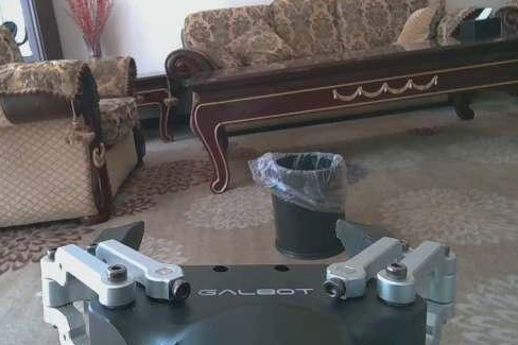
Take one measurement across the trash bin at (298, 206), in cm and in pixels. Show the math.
True size ~ 33.1 cm
Edges: (298, 153), (298, 257)
Size in the image = 257 - 153 = 104 px
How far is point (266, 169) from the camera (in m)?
1.235
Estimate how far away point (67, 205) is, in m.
1.661
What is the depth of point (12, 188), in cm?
164.3
